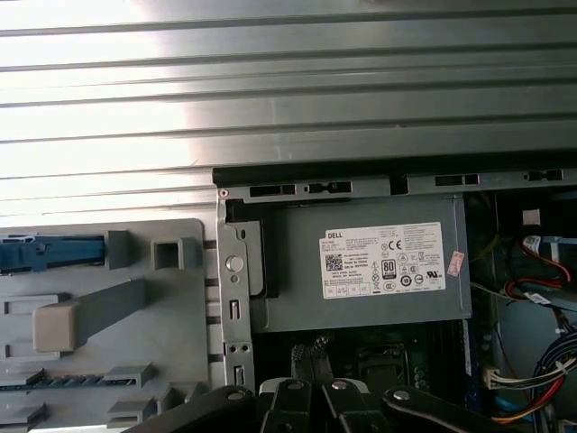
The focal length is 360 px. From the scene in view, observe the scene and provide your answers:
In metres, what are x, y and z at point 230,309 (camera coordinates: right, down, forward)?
(-0.034, 0.052, 0.206)

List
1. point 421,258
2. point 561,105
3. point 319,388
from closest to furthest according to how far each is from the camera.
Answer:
point 319,388
point 421,258
point 561,105

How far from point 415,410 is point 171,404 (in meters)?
0.317

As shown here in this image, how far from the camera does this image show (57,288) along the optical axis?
0.363 m

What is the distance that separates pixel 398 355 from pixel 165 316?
0.789 feet

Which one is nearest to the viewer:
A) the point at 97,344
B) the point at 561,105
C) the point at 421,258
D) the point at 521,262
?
the point at 421,258

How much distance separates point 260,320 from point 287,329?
0.018m

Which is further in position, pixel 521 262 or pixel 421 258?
pixel 521 262

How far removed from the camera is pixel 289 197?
212 millimetres

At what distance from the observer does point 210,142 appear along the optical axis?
38.0 cm

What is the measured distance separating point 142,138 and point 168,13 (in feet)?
0.455

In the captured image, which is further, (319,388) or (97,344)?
(97,344)

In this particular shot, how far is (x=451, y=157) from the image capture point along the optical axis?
0.704 ft

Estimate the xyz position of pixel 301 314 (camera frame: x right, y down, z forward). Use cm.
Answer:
(0.8, 5.8, 21.9)

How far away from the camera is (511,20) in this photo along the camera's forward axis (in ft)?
1.286

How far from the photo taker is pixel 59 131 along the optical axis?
1.239ft

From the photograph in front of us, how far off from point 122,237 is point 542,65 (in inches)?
19.20

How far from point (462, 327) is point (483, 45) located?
0.305 metres

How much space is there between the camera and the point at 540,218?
226 mm

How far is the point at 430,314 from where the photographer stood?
0.221m

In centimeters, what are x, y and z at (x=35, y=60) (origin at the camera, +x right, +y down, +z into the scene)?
(-27.2, -17.1, 37.9)

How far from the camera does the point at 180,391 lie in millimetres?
360

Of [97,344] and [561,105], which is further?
[561,105]
